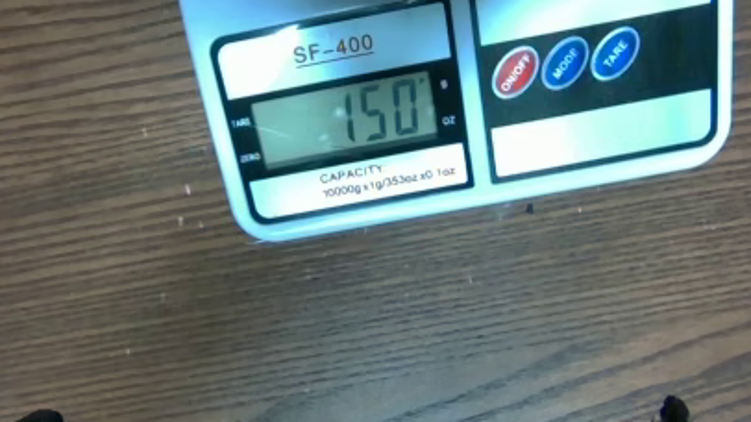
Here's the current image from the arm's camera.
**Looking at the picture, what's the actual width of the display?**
1.9 cm.

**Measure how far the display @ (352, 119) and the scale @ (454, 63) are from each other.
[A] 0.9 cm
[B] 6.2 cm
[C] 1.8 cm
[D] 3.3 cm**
[D] 3.3 cm

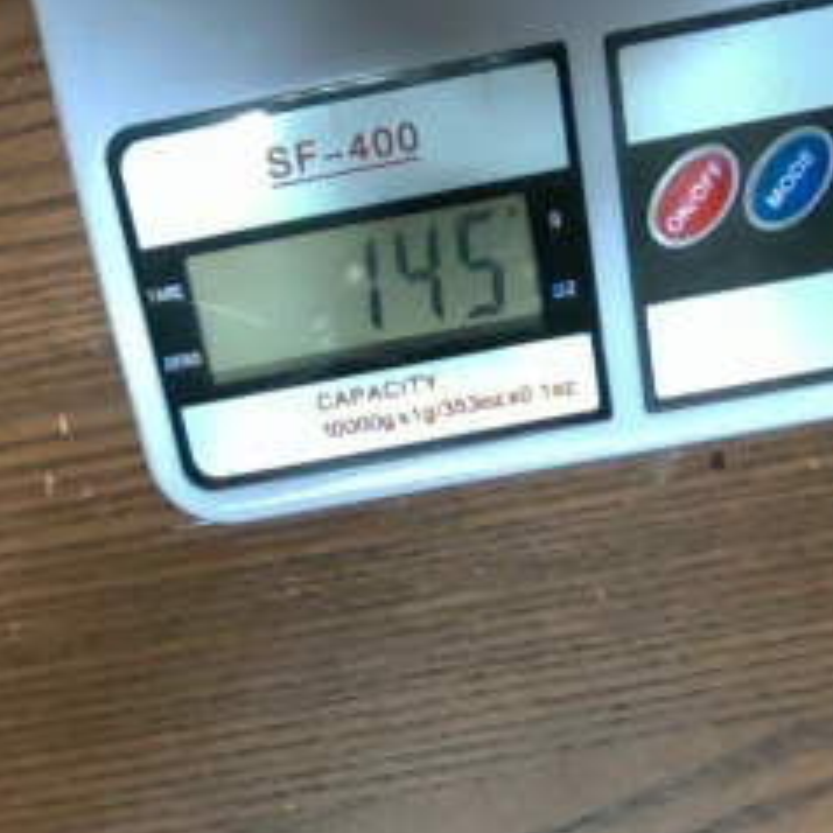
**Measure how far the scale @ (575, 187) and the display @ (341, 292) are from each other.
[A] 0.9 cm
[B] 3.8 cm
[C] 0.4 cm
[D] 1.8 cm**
[B] 3.8 cm

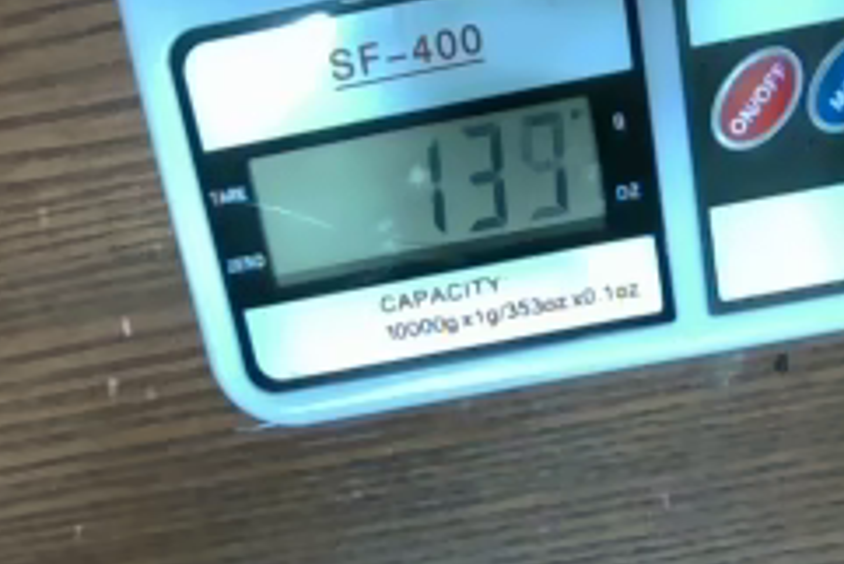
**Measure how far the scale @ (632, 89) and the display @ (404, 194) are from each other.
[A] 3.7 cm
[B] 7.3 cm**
[A] 3.7 cm

